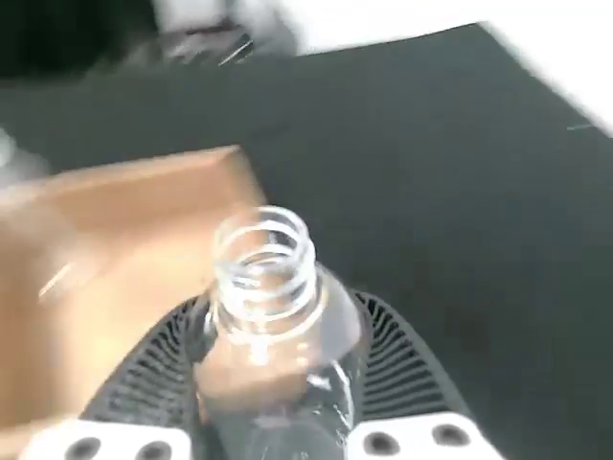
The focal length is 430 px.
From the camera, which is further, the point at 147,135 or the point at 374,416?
the point at 147,135

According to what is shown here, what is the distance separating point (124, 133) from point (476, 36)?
0.34 m

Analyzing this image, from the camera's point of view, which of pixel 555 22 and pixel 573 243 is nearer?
pixel 573 243

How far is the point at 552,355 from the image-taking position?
266 mm

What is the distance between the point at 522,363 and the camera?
26.2cm

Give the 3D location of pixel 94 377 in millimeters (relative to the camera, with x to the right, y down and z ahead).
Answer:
(-116, 86, 245)

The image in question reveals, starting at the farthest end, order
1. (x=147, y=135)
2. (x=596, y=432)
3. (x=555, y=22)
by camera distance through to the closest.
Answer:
1. (x=555, y=22)
2. (x=147, y=135)
3. (x=596, y=432)

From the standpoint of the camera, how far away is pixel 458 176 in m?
0.34

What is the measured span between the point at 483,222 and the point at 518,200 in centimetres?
3.8

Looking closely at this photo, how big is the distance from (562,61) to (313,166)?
317 millimetres

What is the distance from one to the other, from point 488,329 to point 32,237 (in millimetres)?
291

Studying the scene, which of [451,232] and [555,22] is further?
[555,22]

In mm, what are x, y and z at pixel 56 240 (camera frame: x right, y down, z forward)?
(-158, 11, 283)

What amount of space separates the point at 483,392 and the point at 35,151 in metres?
0.34

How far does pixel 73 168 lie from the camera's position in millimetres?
315

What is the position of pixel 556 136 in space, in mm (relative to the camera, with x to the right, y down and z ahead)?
(215, -73, 367)

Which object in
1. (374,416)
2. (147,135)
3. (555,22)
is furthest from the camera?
(555,22)

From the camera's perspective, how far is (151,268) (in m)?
0.28

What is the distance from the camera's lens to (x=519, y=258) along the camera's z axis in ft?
0.98

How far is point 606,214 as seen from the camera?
327 mm

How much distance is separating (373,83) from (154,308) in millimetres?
261

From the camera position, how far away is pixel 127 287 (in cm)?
27.5

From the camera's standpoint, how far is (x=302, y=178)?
1.064 feet
